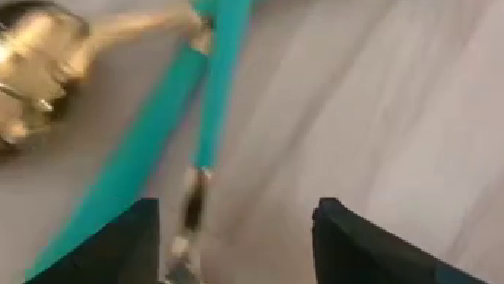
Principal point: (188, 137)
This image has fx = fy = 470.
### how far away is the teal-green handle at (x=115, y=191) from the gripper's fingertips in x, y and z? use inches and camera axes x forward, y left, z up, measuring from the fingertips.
(0.3, 1.2, 0.2)

